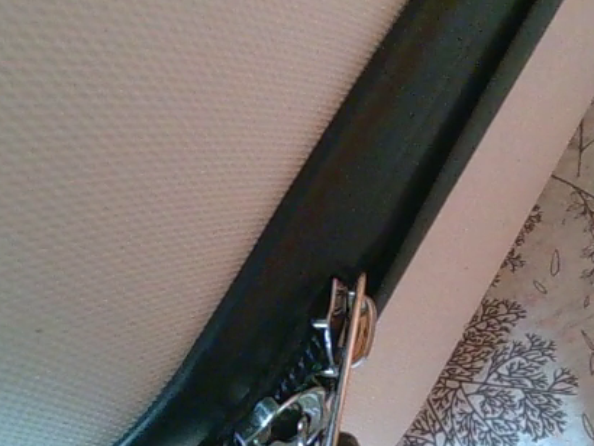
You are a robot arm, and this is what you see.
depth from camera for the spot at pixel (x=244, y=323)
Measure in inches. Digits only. 3.4
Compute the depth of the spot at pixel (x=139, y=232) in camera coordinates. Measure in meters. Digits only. 0.072
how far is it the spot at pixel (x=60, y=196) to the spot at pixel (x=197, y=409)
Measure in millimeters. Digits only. 43
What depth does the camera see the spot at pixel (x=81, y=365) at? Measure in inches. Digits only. 3.0
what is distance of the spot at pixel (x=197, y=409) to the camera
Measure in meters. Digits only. 0.089
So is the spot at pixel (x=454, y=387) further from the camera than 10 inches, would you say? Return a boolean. false
